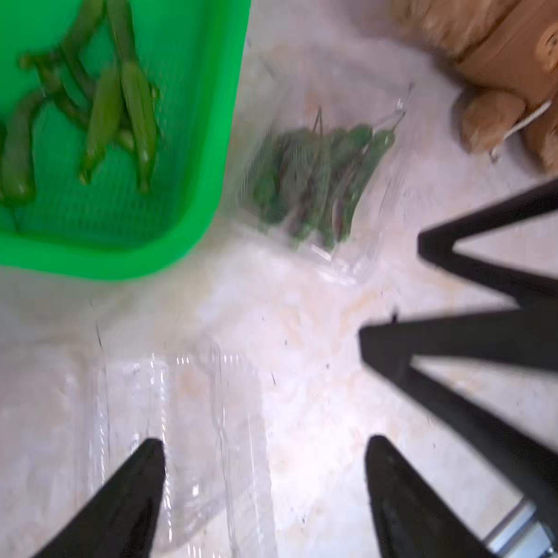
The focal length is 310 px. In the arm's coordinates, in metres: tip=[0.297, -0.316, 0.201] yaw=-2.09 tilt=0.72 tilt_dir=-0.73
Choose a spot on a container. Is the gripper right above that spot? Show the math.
Container: pixel (324, 82)
Going straight down, the gripper lands at: (222, 388)
Error right in the picture ≈ 0.103 m
Error up in the picture ≈ 0.297 m
Picture right, in the arm's axes = (cos(yaw), sin(yaw)) = (cos(-2.09), sin(-2.09)) = (-0.496, -0.868)
Picture up, in the arm's axes = (-sin(yaw), cos(yaw)) = (0.868, -0.496)
Move = error right × picture right + error up × picture up = 0.103 × (-0.496, -0.868) + 0.297 × (0.868, -0.496) = (0.207, -0.237) m
Goal = tip + move = (0.297, -0.316) + (0.207, -0.237) = (0.504, -0.553) m
Length of the move = √(0.207² + (-0.237)²) = 0.315 m
Lined up (within 0.02 m)? 0.315 ≥ 0.02, so no
